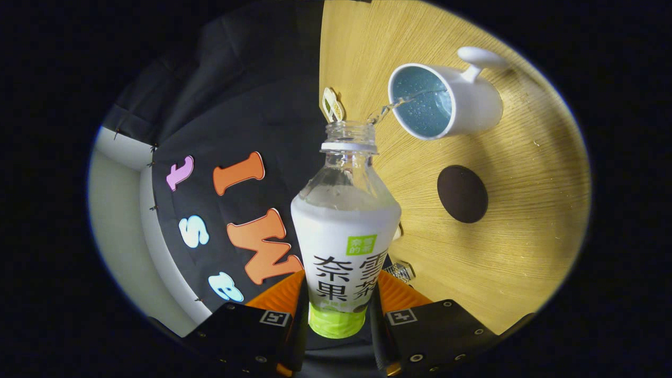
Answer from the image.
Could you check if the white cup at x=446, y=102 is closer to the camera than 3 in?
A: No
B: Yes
A
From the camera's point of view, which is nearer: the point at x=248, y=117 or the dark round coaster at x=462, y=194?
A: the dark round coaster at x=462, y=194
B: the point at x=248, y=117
A
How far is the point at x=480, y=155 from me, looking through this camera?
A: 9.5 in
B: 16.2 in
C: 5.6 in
C
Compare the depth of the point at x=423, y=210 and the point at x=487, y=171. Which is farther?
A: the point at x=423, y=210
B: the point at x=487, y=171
A
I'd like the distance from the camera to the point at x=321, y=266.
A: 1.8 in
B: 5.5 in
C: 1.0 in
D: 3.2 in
D
